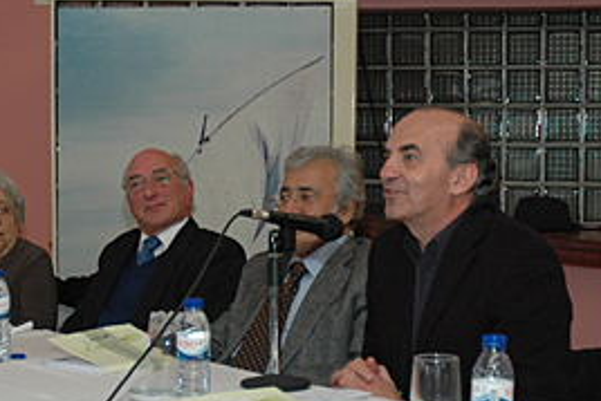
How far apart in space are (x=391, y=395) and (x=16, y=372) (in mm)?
802

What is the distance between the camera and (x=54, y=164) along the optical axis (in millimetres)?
5926

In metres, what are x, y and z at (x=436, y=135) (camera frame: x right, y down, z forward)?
(0.32, -0.15, 2.86)

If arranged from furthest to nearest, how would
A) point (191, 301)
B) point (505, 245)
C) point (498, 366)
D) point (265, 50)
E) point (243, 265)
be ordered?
point (265, 50)
point (243, 265)
point (505, 245)
point (191, 301)
point (498, 366)

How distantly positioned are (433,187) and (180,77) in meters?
3.23

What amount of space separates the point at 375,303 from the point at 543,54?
13.9 ft

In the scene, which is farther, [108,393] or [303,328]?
[303,328]

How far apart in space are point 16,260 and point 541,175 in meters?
3.80

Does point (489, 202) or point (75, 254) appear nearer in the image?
point (489, 202)

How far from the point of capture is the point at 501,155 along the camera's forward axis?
701 centimetres

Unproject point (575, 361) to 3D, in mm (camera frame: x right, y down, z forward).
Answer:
(622, 366, 2745)

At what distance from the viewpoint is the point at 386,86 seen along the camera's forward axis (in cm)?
724

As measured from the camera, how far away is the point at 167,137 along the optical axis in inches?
232

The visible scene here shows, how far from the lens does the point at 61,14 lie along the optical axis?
5.94 meters

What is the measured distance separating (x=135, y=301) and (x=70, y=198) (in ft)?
7.26

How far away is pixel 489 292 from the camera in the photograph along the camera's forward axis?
2.77 metres

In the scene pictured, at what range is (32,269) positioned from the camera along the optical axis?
3.89m

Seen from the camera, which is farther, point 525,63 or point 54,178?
point 525,63

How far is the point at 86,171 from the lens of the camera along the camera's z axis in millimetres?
5931

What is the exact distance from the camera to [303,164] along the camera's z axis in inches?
134

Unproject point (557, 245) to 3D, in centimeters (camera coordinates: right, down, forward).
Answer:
(112, 20, 528)

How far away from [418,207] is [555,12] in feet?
14.2

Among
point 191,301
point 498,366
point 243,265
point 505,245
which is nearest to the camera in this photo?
point 498,366
